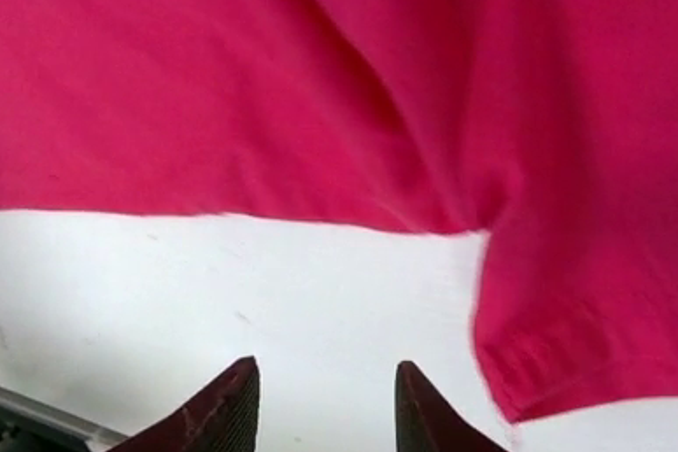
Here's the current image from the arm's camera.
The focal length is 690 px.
**Question:** what's the side-to-side gap from the fingers to the dark red t-shirt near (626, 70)
(Unit: cm)
**Answer:** Centering the tool tip on the dark red t-shirt calls for a sideways translation of 7.0 cm right.

**Question:** How far must you still advance to be level with the dark red t-shirt? (Unit: cm)
**Answer:** Only counting the approach direction, the dark red t-shirt is forward of the fingertip plane by 6.0 cm.

